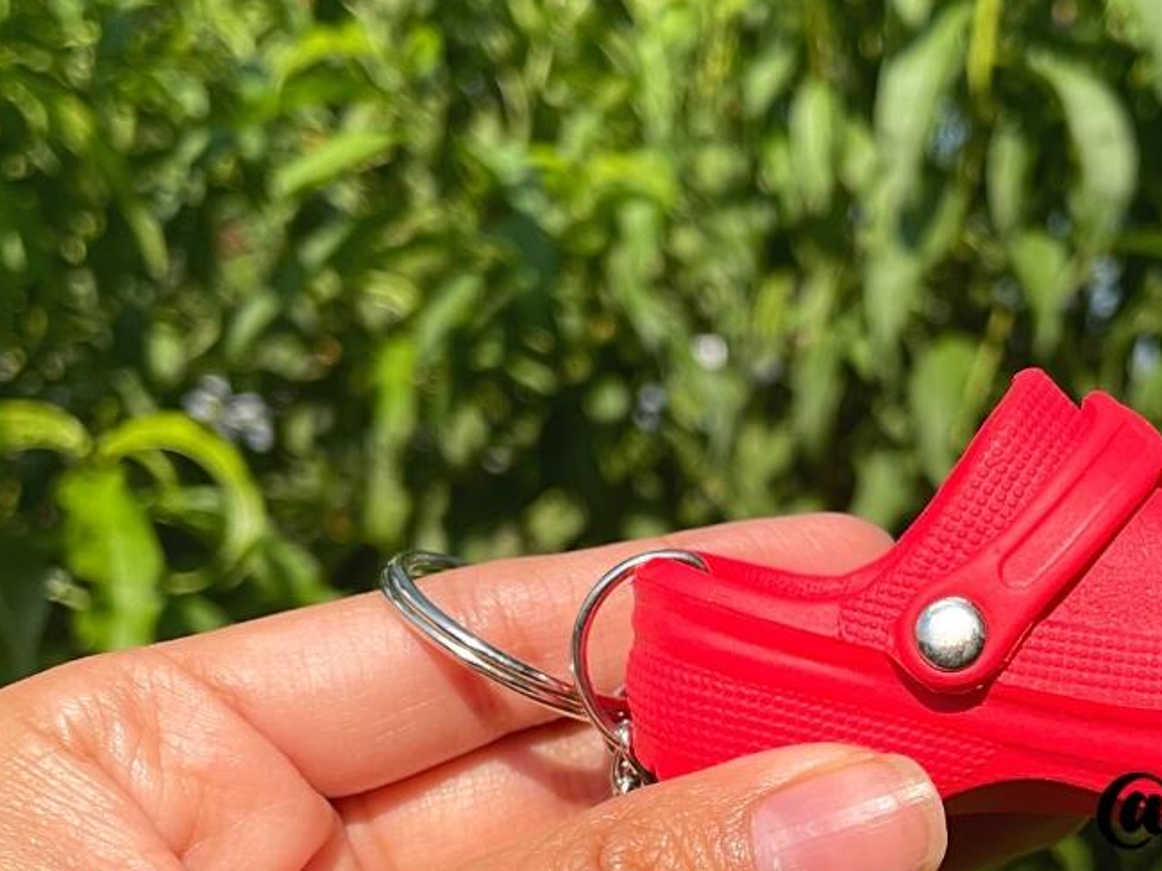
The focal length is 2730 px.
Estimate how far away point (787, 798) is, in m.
0.175
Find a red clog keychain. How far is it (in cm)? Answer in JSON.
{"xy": [1055, 634], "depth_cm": 17.8}
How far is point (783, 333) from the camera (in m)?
0.292
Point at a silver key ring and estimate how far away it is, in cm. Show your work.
Location: (519, 666)
Edge pixels: (383, 569), (649, 775)
Size in the image = sqrt((649 - 383)^2 + (775 - 569)^2) = 336 px
Real size ≈ 2.5 cm
Depth = focal length * real size / size in the image = 2730 * 2.5 / 336 = 20.3 cm
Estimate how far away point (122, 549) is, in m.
0.237
